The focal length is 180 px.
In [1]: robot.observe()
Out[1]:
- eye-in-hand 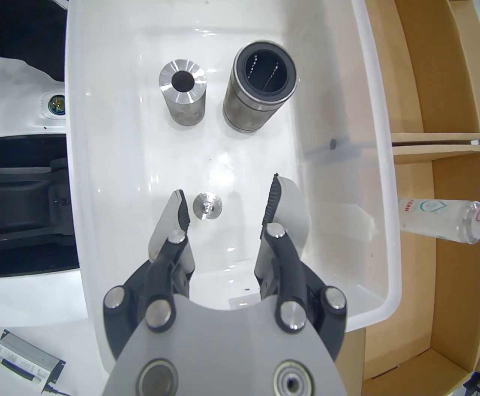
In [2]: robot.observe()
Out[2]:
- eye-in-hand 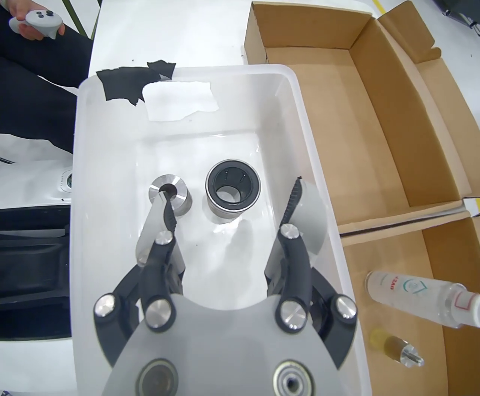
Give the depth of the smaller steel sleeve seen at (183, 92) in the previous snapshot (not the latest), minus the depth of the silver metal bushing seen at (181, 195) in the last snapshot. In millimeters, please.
-27 mm
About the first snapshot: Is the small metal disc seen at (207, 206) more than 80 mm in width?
no
